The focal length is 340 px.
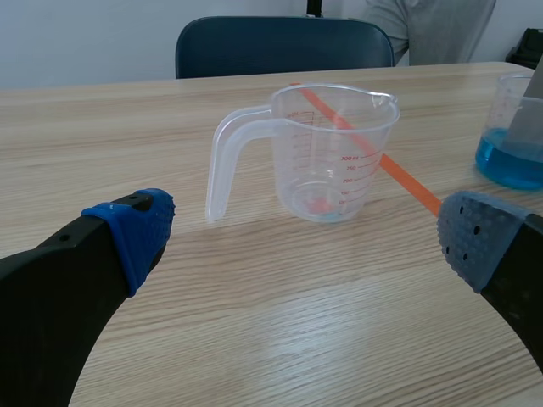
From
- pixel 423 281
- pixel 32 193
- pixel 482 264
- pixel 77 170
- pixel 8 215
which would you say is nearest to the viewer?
pixel 482 264

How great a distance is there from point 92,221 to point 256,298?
145mm

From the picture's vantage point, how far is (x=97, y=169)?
1.074ft

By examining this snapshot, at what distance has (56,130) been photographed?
393 mm

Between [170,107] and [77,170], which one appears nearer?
[77,170]

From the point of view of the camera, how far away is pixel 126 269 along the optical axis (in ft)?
0.293

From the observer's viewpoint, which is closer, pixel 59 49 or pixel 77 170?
pixel 77 170

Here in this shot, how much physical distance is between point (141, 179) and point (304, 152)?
0.170 meters

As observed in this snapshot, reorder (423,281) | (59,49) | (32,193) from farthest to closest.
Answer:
(59,49) > (32,193) > (423,281)

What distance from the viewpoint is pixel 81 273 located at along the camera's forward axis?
7.2 centimetres

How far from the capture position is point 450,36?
3.635ft

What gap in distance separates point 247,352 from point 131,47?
1.034 meters

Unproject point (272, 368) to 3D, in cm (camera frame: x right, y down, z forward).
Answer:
(-0.1, 8.4, 17.6)

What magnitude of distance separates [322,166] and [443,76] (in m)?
0.554

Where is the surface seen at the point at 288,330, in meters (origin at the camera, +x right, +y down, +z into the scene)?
(0.008, 0.070, 0.194)

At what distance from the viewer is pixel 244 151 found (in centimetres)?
36.6

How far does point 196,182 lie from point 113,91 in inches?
11.83

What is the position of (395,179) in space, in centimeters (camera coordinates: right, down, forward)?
(12.1, -3.0, 33.1)

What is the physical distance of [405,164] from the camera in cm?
35.6

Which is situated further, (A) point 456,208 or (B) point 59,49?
(B) point 59,49

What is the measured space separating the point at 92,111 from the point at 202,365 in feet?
1.306

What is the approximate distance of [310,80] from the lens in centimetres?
58.5

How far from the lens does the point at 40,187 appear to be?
0.979 feet
